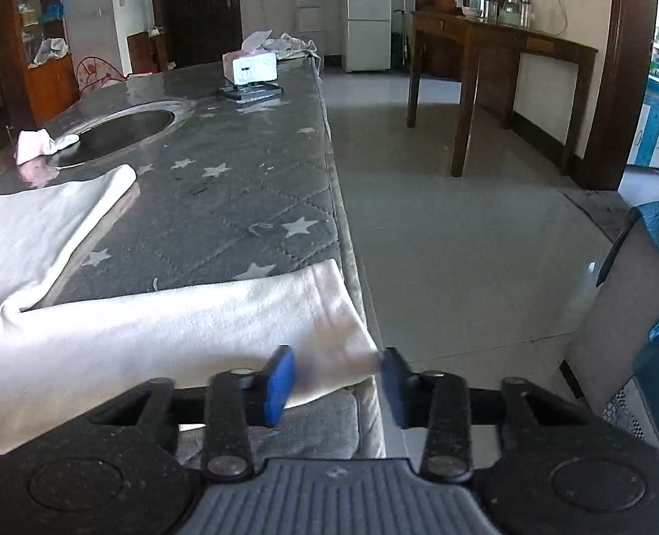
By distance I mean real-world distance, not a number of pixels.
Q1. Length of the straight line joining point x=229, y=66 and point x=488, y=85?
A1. Best guess: 247.4 centimeters.

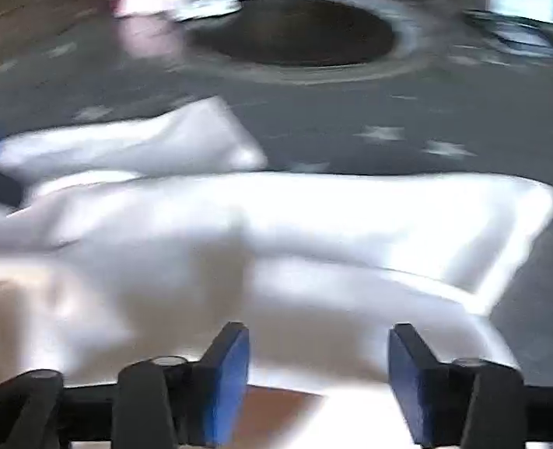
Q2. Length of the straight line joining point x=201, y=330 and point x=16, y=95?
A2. Best guess: 30.5 centimeters.

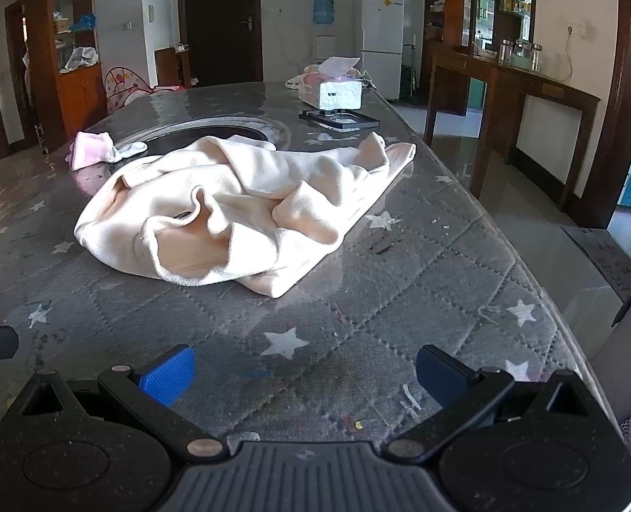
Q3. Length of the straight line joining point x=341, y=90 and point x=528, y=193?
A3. Best guess: 187.2 centimeters.

